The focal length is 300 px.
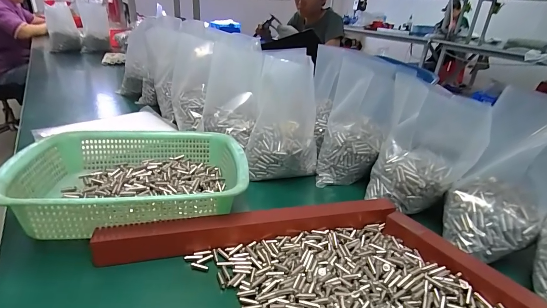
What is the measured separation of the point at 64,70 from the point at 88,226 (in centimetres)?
147.4

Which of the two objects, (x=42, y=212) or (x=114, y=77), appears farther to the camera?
(x=114, y=77)

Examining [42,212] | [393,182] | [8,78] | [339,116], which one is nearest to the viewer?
[42,212]

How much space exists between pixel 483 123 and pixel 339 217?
221 millimetres

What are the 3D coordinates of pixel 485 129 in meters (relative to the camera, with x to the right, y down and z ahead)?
(0.273, -0.031, 0.384)

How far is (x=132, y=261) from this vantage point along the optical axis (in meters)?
0.355

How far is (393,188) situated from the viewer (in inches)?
18.23

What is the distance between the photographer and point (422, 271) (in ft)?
1.165

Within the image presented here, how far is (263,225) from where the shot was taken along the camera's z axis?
0.388m

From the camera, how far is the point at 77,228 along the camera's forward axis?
34.8 centimetres

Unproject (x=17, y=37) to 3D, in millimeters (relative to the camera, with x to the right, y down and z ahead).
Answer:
(-1470, -668, 1711)

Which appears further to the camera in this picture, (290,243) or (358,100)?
(358,100)

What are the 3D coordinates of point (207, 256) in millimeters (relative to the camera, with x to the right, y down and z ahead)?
(-83, 127, 371)

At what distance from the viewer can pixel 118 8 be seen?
62.54 inches

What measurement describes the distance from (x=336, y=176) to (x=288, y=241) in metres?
0.194

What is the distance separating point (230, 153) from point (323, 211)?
0.189 metres

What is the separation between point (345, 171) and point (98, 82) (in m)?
1.384

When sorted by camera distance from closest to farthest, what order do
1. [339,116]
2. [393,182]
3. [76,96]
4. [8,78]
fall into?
[393,182] < [339,116] < [76,96] < [8,78]

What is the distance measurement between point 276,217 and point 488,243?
0.872ft

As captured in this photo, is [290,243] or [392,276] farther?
[290,243]

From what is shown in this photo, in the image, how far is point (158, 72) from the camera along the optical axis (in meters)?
0.828

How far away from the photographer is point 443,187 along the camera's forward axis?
0.429 meters

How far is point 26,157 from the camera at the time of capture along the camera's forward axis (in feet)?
1.287
